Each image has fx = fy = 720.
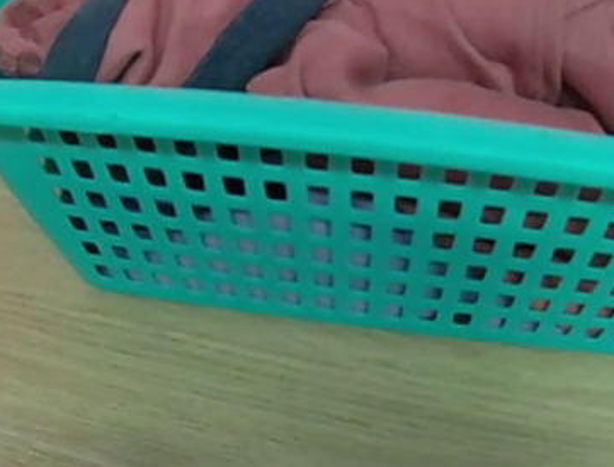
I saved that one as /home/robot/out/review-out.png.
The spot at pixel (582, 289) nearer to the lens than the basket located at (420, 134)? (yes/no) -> no
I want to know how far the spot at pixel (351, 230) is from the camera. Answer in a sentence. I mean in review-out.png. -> The depth at the spot at pixel (351, 230) is 17.9 centimetres.
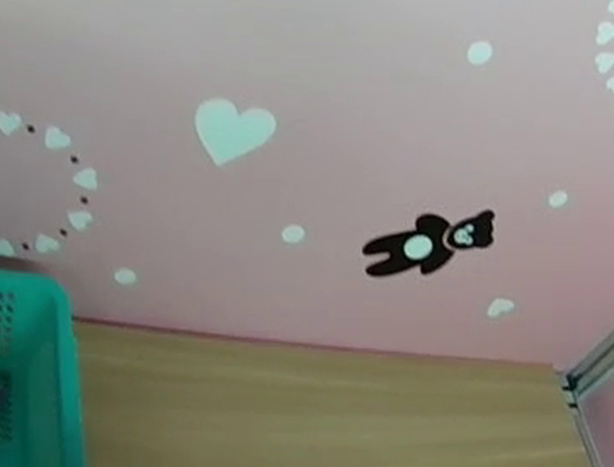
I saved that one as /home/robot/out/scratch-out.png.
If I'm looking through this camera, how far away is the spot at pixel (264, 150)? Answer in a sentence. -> Relative to the camera, the spot at pixel (264, 150) sits at a depth of 62.1 centimetres.
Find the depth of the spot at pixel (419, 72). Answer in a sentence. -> The range from the camera to the spot at pixel (419, 72) is 58.8 centimetres.
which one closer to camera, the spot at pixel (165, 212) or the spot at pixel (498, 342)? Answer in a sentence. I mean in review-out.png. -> Of the spot at pixel (165, 212) and the spot at pixel (498, 342), the camera is closer to the spot at pixel (165, 212).
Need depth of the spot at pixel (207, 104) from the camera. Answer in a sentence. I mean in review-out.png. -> Along the camera's viewing axis, the spot at pixel (207, 104) is 14.3 centimetres out.
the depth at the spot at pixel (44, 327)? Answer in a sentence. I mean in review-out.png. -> Measured from the camera, the spot at pixel (44, 327) is 23.5 centimetres away.
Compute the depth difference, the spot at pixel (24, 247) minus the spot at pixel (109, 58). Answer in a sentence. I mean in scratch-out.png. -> Taking the spot at pixel (109, 58) as the reference, the spot at pixel (24, 247) is farther away by 12.5 centimetres.
